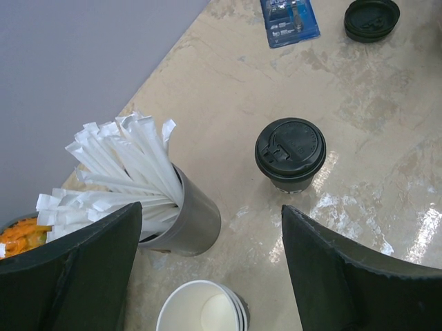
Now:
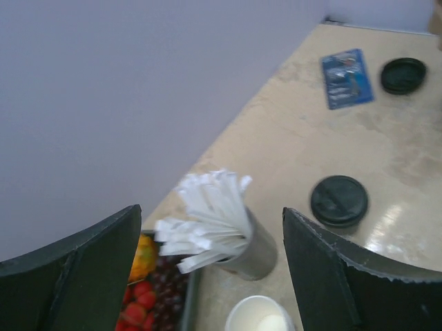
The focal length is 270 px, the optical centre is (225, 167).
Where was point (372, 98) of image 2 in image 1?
[317, 34]
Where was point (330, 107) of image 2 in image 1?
[271, 46]
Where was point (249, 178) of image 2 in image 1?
[174, 125]
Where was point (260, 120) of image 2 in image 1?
[190, 64]
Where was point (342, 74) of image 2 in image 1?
[284, 6]
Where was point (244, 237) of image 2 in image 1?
[176, 206]
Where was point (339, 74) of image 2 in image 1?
[280, 6]
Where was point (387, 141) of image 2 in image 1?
[336, 81]
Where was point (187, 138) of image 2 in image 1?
[97, 87]
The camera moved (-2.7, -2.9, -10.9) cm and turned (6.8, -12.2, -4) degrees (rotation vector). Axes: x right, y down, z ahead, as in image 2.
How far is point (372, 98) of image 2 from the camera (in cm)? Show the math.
Match in image 1: (317, 34)
Lens distortion: small
With the camera's turn undone = (317, 34) rotated by (-6.8, 12.2, 4) degrees = (389, 69)
Disparity in y = 69 - 98 = -29 px
Pixels from centre = 69 - 167 = -98 px
Depth = (focal length * move down - pixels from centre * move ahead) / disparity = (270 * (-2.9) - (-98) * (-10.9)) / (-29) = (-783 - 1068.2) / (-29) = -1851.2 / (-29) = 63.8 cm
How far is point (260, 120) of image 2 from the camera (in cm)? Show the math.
Match in image 1: (190, 64)
Lens distortion: small
With the camera's turn undone = (190, 64) rotated by (-6.8, 12.2, 4) degrees = (254, 99)
Disparity in y = 99 - 120 = -21 px
Pixels from centre = 99 - 167 = -68 px
Depth = (focal length * move down - pixels from centre * move ahead) / disparity = (270 * (-2.9) - (-68) * (-10.9)) / (-21) = (-783 - 741.2) / (-21) = -1524.2 / (-21) = 72.6 cm
